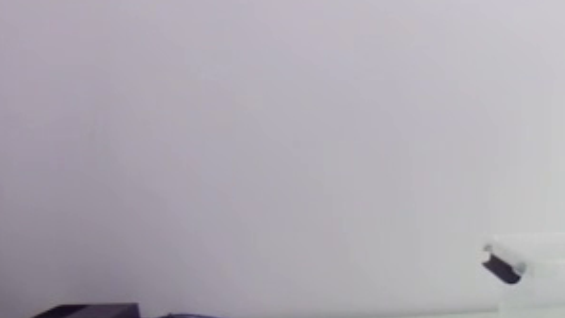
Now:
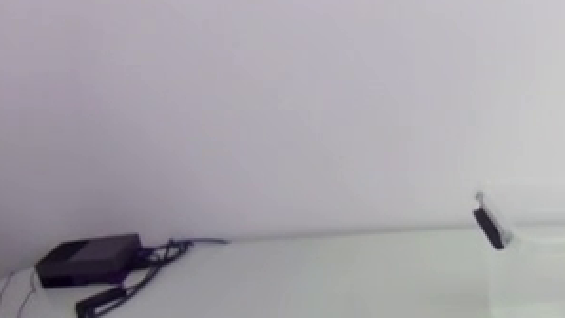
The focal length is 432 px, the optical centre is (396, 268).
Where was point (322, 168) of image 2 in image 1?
[328, 247]
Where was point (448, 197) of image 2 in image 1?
[455, 278]
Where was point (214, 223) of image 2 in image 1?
[215, 301]
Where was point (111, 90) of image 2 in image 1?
[125, 154]
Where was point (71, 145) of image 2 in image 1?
[80, 206]
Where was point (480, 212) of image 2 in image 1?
[490, 260]
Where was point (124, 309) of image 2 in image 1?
out of view
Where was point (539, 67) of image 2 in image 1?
[541, 141]
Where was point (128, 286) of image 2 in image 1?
out of view
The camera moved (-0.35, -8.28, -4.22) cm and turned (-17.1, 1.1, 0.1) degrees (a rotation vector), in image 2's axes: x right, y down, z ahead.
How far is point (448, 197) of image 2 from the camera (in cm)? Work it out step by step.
In image 1: (455, 278)
Lens distortion: small
With the camera's turn undone = (455, 278) rotated by (17.1, -1.1, -0.1) degrees = (449, 146)
Parallax in y = 146 - 197 = -51 px
Pixels from centre = 146 - 268 = -122 px
Depth = (focal length · move down - pixels from centre · move ahead) / parallax = (432 · (-8.28) - (-122) · (-4.22)) / (-51) = (-3576.96 - 514.84) / (-51) = -4091.8 / (-51) = 80.2 cm
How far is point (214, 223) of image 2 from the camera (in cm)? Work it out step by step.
In image 1: (215, 301)
Lens distortion: too large to triangulate
Estimated depth ≈ 82.0 cm
